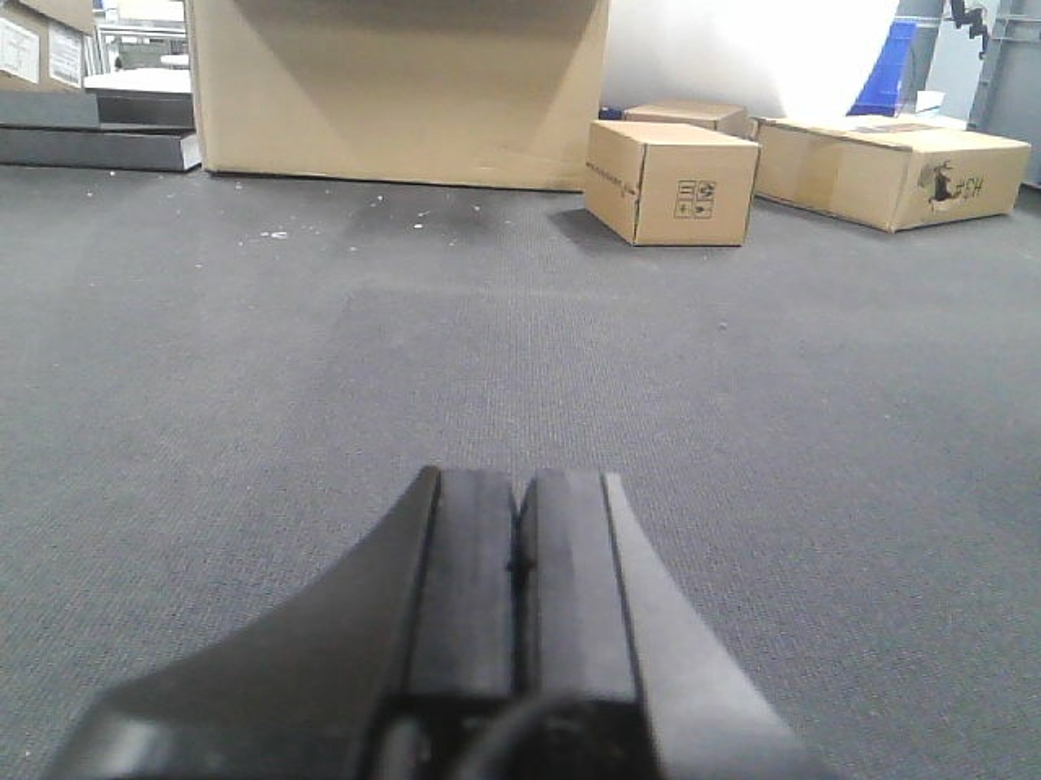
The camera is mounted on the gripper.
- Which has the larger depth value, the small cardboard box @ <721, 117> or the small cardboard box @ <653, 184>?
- The small cardboard box @ <721, 117> sits farther back.
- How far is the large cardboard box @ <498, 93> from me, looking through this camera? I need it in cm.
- Roughly 89.9 cm.
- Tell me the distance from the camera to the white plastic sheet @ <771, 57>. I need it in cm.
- I'd estimate 100.6 cm.
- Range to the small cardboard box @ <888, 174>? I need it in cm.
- 84.1 cm from the camera.
